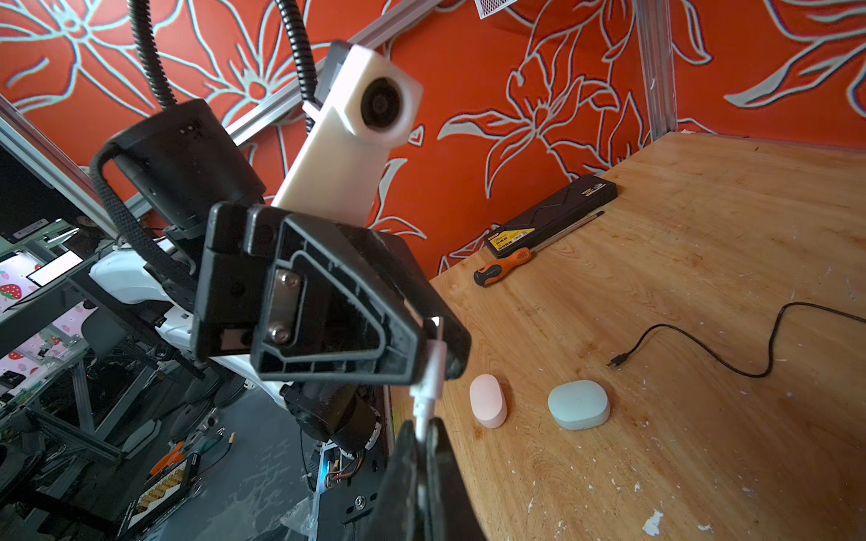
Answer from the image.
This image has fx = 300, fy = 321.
[request] What's the horizontal offset of the pink case near (488, 401) from the tool tip in this view? Roughly is fine.
[reply] Should be 78 millimetres right.
[request] teleop check: sideways distance from claw to the pale case near (578, 405)? Roughly is fine.
[reply] For the pale case near (578, 405): 163 millimetres right.
[request] Distance the end effector must still advance to draw level with the pale case near (578, 405)? Roughly is fine.
[reply] Around 163 millimetres forward.
[request] In the wrist camera image, does the gripper need to move up or down to point straight at the white plug?
[reply] It has to go up to point at the white plug.
[request] How far does the TCP still need to travel forward to reach the level of the pink case near (488, 401)? Roughly is fine.
[reply] Approximately 201 millimetres.
